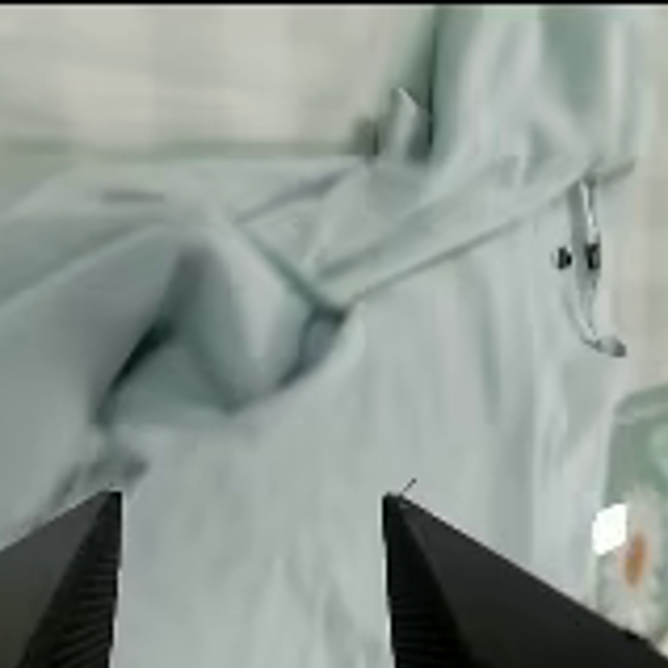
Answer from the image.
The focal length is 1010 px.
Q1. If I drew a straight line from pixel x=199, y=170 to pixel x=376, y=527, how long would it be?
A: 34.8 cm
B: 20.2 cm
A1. B

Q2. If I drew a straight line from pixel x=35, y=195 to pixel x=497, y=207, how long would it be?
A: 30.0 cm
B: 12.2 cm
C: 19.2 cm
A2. A

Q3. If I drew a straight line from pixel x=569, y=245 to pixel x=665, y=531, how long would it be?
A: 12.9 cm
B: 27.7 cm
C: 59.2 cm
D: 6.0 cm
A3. B

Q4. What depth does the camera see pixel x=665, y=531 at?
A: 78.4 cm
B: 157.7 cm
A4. A

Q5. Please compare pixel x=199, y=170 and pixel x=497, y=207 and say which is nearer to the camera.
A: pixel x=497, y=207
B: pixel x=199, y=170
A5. B

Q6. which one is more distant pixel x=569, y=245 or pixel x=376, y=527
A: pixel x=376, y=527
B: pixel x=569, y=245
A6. B

